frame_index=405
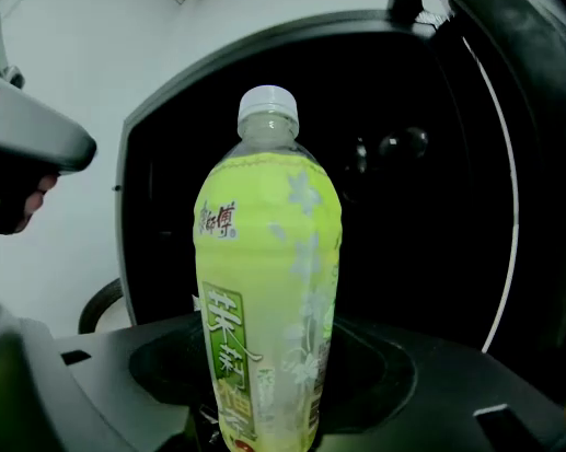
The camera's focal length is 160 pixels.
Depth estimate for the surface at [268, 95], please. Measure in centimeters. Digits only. 6.7
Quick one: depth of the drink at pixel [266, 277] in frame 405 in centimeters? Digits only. 4.8
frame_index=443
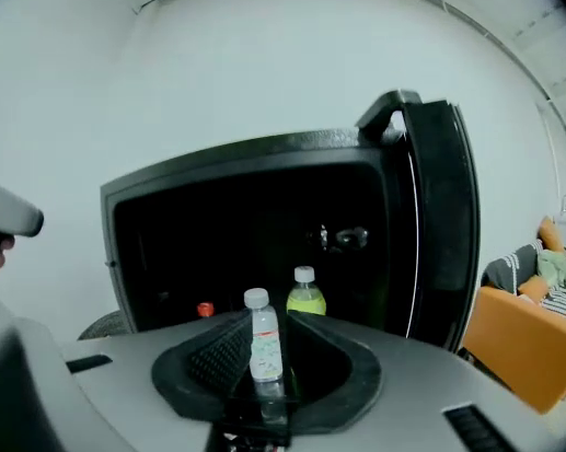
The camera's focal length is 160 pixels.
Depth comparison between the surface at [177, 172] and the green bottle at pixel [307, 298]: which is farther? green bottle at pixel [307, 298]
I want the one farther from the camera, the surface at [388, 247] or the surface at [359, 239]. surface at [359, 239]
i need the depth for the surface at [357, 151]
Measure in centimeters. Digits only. 13.5
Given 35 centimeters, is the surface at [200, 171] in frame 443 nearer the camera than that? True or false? True.
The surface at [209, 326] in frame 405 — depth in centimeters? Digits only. 5.5
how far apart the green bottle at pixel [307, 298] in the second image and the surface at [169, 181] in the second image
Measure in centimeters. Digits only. 23.8
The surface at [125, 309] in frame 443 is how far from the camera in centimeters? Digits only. 15.7
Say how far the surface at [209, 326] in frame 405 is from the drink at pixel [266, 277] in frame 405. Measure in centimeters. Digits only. 3.4
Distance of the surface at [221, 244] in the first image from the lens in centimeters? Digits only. 5.2
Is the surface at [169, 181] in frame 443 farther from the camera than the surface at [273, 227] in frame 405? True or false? True.
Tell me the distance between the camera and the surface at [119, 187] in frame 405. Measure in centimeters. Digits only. 15.7
